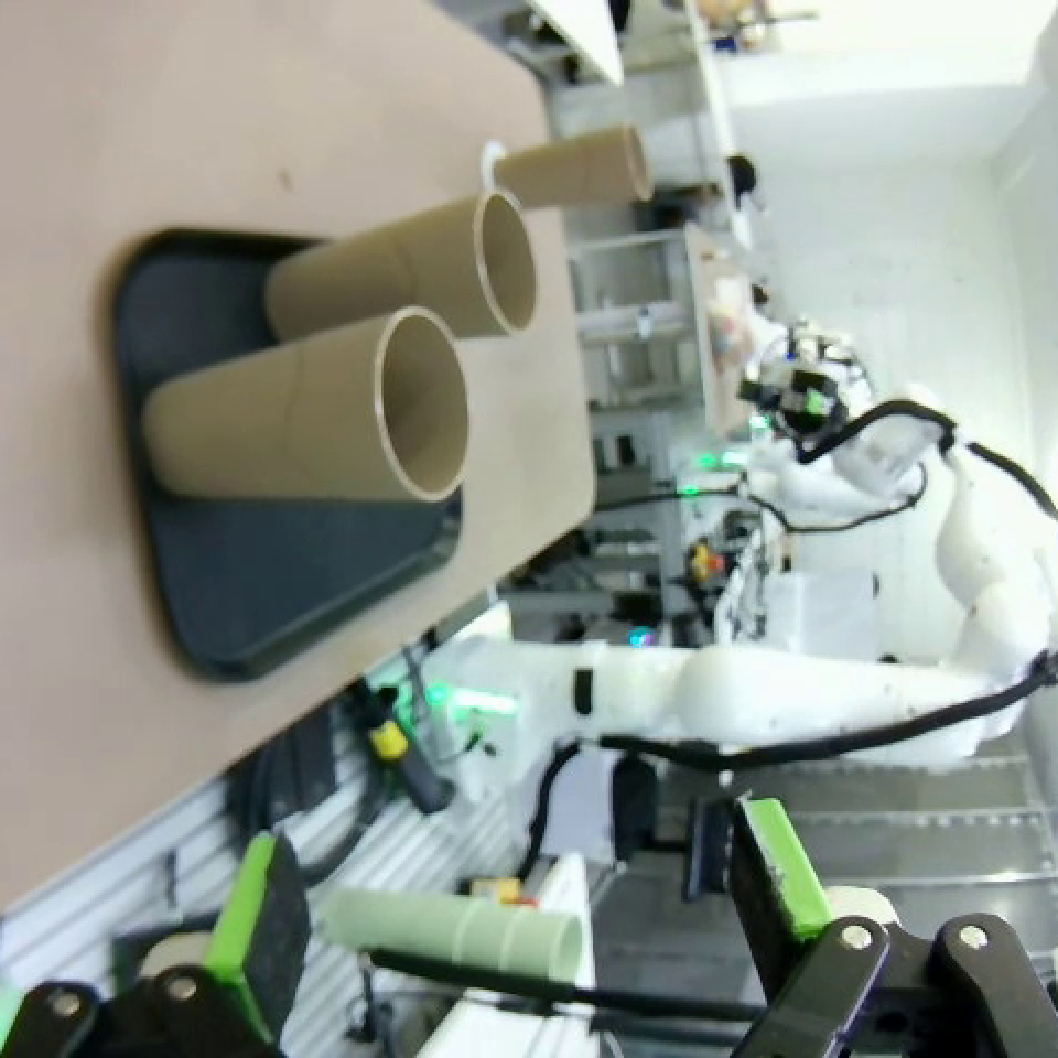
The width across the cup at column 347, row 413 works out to 7 cm.
